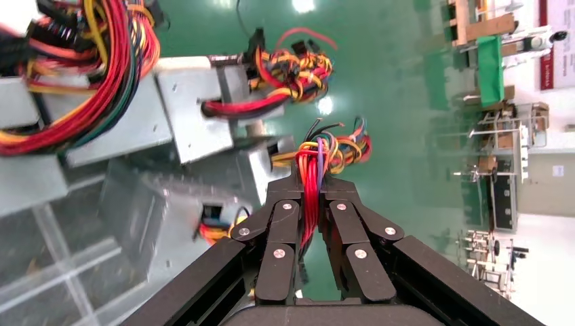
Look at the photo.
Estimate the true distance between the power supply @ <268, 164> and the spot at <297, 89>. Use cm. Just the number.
8.3
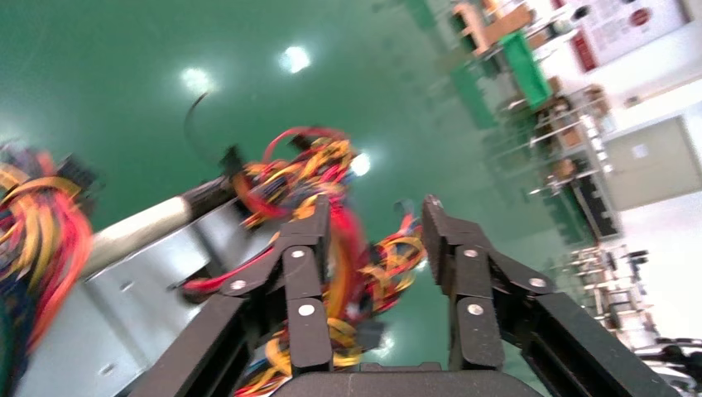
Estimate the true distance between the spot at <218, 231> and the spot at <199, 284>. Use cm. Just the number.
3.5
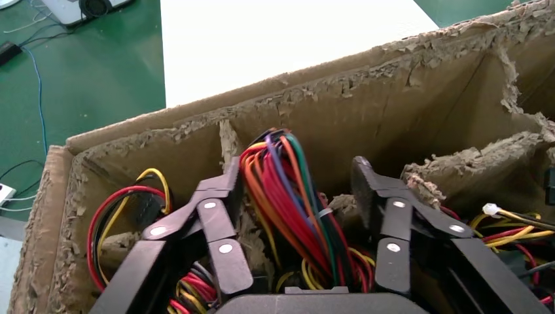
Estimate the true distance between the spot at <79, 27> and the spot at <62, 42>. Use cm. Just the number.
14.5
